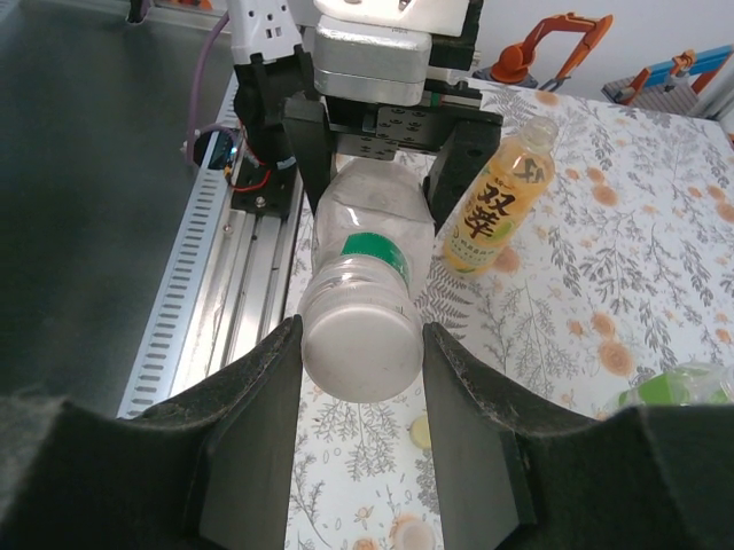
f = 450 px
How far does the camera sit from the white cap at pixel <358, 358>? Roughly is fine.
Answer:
Maybe 0.14 meters.
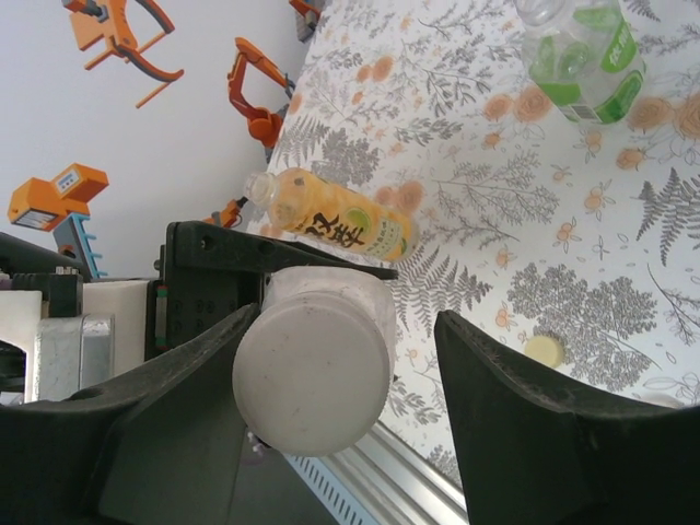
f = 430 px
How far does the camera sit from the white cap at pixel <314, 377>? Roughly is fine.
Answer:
Maybe 0.10 meters.
